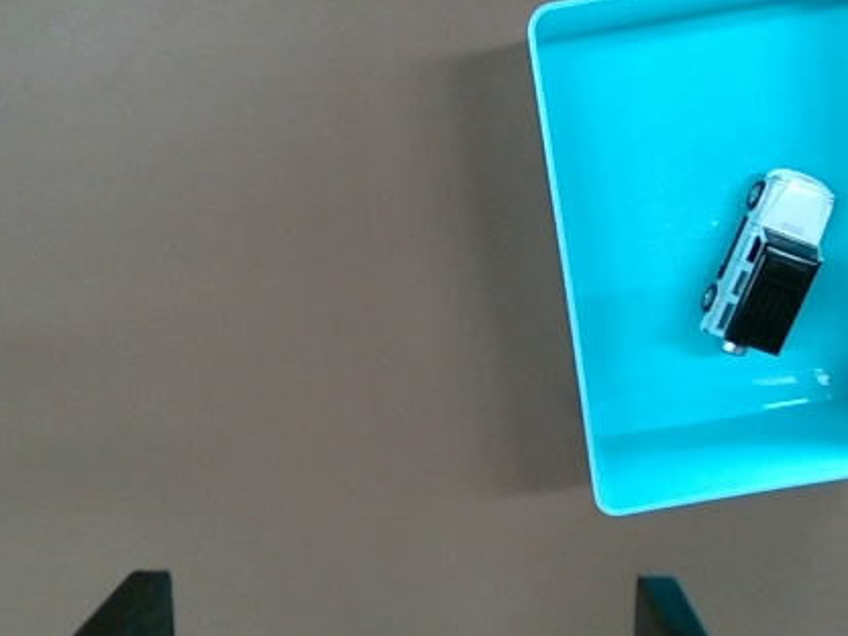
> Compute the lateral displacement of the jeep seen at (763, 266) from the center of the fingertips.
right by 21.5 cm
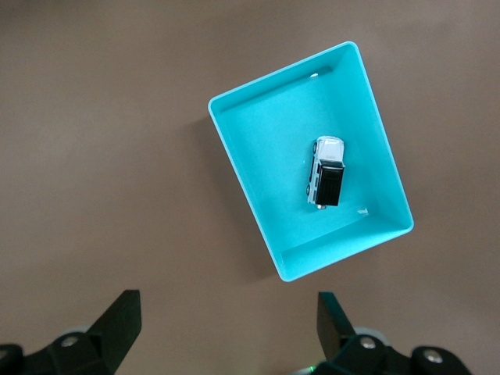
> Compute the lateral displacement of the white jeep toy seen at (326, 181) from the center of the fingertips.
right by 14.5 cm
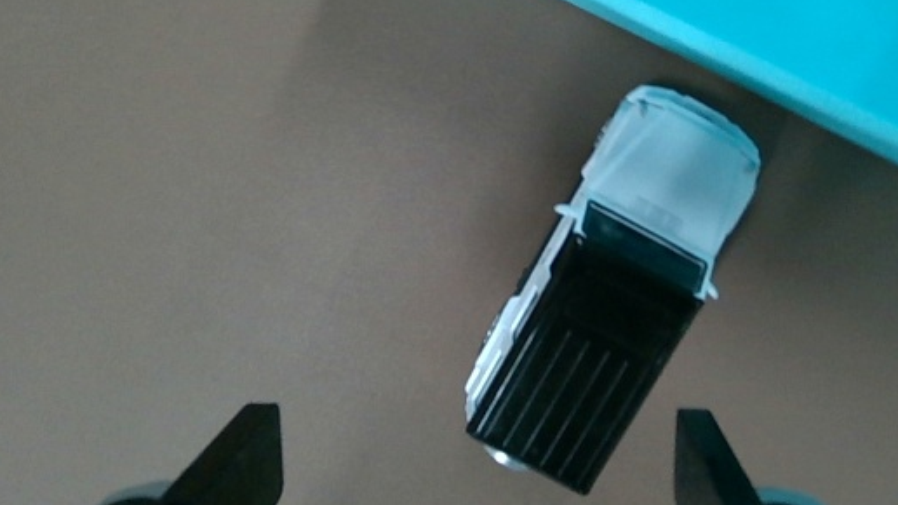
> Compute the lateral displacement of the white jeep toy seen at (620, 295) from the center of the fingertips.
right by 3.8 cm
